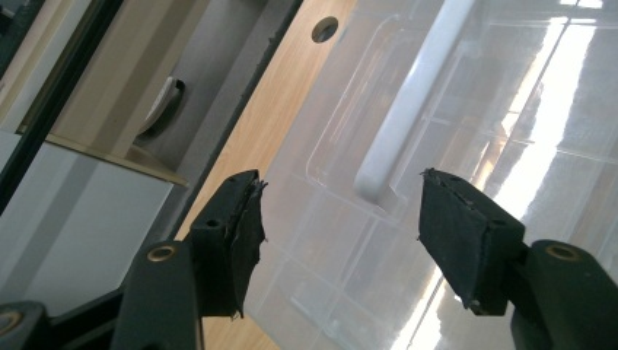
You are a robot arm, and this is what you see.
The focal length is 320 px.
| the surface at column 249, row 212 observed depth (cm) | 8.9 |
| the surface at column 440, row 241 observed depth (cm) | 9.2 |
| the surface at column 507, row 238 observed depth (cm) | 7.0 |
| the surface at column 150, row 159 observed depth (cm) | 168.9 |
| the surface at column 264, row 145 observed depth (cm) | 50.3 |
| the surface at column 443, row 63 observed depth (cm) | 13.2 |
